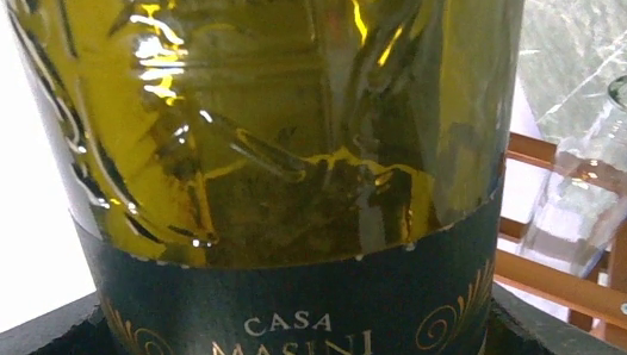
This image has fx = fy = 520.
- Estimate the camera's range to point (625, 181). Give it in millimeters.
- 301 millimeters.
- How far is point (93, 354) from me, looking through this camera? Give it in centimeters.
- 9.0 centimeters.
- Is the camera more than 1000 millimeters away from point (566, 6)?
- No.
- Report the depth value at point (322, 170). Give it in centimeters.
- 6.1 centimeters.
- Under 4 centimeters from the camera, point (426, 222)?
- No.
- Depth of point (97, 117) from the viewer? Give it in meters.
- 0.062 meters.
